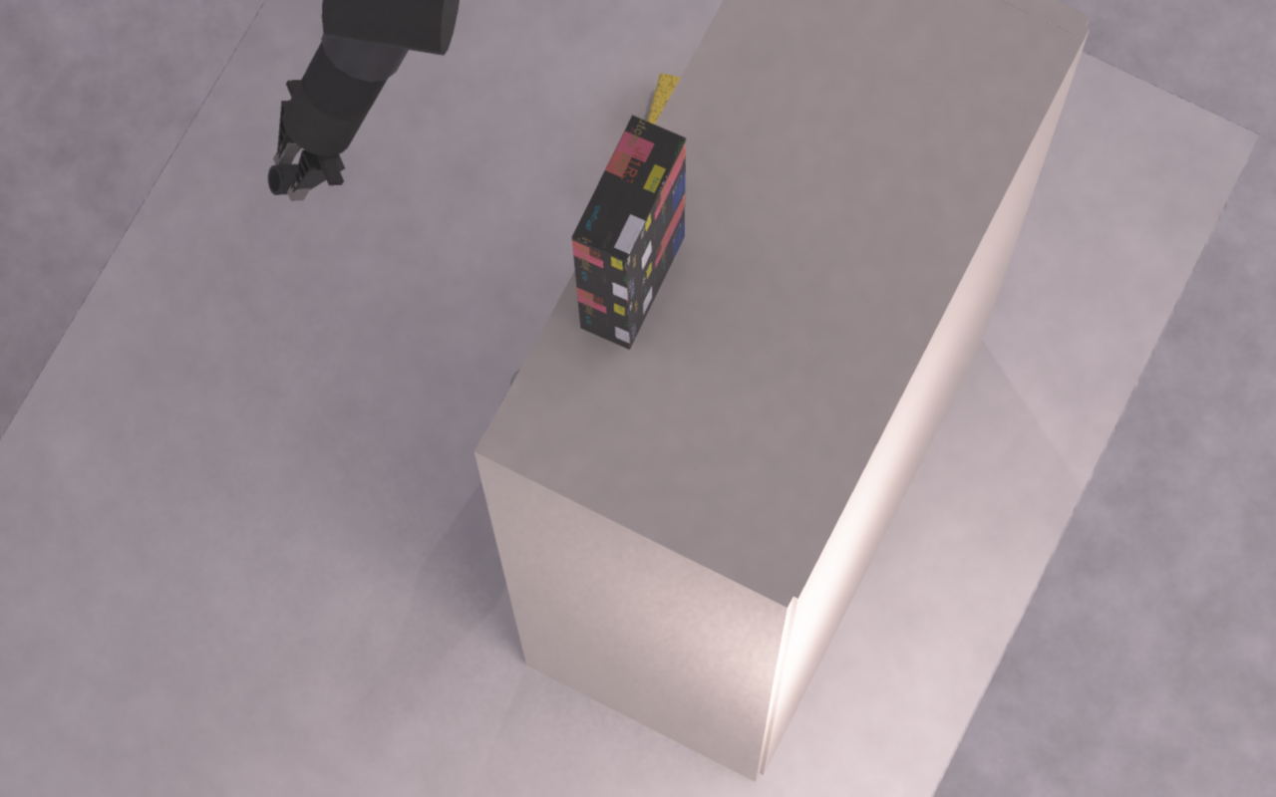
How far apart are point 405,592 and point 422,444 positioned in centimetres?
14.0

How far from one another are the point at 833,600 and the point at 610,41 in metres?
0.714

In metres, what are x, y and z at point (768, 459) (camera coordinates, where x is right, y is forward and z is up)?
(0.086, 1.942, -0.041)

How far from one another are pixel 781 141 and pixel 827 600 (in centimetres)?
43.1

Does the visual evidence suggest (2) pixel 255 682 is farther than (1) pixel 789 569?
Yes

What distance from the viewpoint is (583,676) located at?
2563 millimetres

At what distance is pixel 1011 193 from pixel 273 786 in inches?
37.72

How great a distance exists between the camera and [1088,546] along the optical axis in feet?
11.317

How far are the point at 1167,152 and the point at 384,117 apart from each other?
29.48 inches

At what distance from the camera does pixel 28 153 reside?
3.601 metres

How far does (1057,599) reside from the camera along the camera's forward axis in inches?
135.12

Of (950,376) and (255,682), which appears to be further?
(255,682)

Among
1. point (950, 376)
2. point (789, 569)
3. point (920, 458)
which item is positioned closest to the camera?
point (789, 569)

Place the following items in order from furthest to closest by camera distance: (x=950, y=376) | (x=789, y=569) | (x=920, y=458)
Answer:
(x=920, y=458), (x=950, y=376), (x=789, y=569)

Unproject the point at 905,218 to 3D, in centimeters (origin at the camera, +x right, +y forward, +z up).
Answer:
(18.2, 198.8, 12.2)

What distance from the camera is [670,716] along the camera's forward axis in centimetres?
253.1

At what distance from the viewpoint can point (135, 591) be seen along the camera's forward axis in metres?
2.683

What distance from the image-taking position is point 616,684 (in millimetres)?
2517

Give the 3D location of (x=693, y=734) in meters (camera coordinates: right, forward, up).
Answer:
(0.048, 2.559, -0.294)

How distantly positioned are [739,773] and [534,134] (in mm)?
643

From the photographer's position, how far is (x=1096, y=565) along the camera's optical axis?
3.443m

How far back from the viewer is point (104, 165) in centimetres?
359.5
